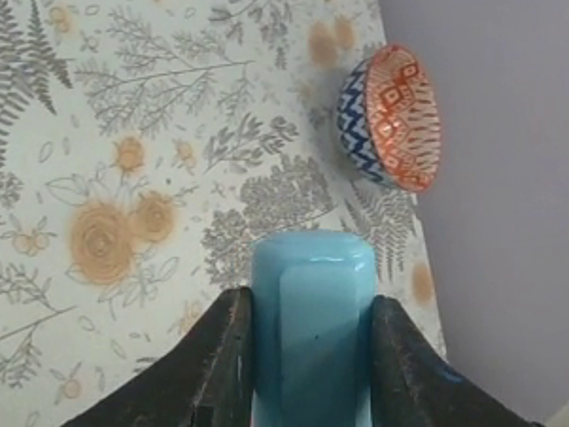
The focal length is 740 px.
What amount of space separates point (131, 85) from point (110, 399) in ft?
1.182

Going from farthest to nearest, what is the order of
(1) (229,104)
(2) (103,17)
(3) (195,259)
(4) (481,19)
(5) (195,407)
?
1. (4) (481,19)
2. (1) (229,104)
3. (3) (195,259)
4. (2) (103,17)
5. (5) (195,407)

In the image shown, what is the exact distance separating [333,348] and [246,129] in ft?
1.275

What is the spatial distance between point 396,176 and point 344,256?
433 millimetres

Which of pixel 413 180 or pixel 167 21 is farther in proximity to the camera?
pixel 413 180

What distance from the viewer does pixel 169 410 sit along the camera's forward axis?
0.287 ft

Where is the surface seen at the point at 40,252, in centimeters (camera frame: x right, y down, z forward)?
(-12.0, 1.9, 37.2)

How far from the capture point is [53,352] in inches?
14.58

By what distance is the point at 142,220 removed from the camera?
42.7 cm

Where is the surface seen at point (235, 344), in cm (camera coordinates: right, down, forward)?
(-0.7, 2.0, 11.5)

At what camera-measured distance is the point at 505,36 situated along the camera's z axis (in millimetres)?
671

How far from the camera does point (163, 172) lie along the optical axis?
446mm

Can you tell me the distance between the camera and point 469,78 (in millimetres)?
697

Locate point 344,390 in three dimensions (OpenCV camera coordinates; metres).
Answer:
(0.011, 0.033, 0.137)

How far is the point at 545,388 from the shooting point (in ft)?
2.321

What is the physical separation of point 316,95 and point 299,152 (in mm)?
57

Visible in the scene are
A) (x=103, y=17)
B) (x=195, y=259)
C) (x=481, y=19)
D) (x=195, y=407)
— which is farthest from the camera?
(x=481, y=19)

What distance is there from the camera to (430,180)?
0.600m

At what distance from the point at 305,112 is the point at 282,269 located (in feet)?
1.469

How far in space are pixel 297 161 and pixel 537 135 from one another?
0.250 meters

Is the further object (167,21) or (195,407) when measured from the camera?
(167,21)

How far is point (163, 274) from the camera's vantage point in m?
0.435

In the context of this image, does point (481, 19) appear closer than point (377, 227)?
No
